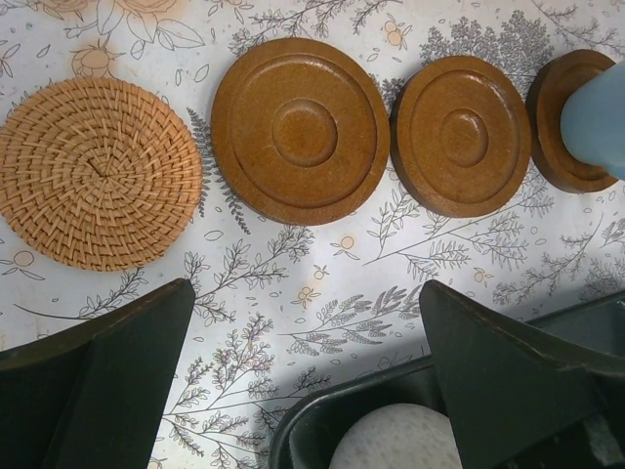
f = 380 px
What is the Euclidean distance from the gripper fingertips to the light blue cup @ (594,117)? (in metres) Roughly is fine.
Close to 0.25 m.
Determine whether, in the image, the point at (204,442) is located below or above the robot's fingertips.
The point at (204,442) appears below the robot's fingertips in the image.
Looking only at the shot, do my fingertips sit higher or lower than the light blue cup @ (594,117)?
The fingertips are lower in the shot.
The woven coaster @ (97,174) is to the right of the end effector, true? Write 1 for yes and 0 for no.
0
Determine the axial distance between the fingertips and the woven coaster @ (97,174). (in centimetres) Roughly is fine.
The woven coaster @ (97,174): 7 cm.
